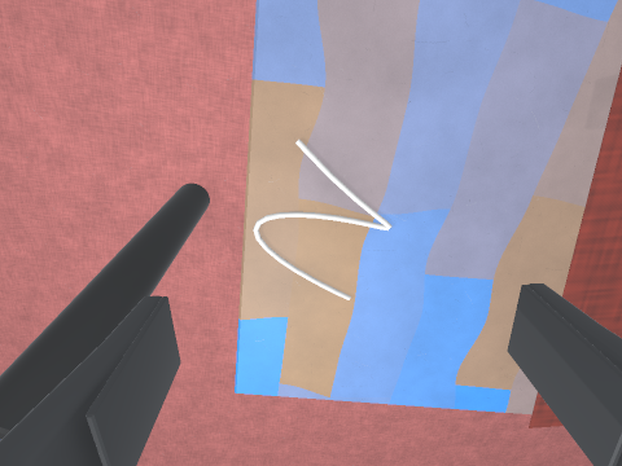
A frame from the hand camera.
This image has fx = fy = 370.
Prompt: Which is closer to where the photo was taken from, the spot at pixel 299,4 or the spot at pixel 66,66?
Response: spot at pixel 299,4

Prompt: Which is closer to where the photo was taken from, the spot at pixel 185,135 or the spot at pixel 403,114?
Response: spot at pixel 403,114

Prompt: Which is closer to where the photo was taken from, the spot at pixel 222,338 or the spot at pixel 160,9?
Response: spot at pixel 160,9

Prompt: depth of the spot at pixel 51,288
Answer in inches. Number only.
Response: 45.5

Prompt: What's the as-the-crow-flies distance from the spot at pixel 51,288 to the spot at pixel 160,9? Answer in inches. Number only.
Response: 34.4

